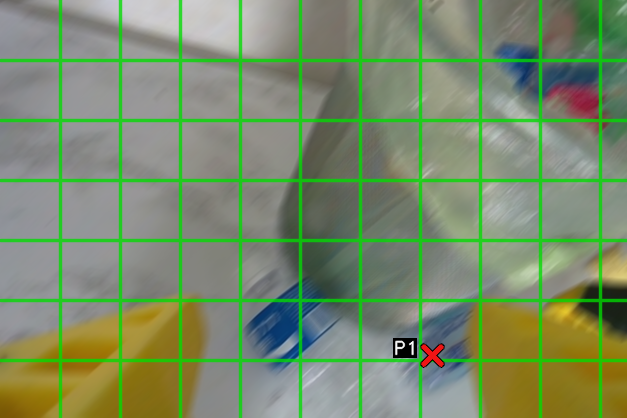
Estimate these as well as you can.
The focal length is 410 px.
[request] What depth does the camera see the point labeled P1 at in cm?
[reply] 35.9 centimeters.
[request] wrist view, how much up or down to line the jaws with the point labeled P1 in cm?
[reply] About 23.1 centimeters down.
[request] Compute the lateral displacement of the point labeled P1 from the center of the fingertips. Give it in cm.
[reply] Maybe 8.5 centimeters right.
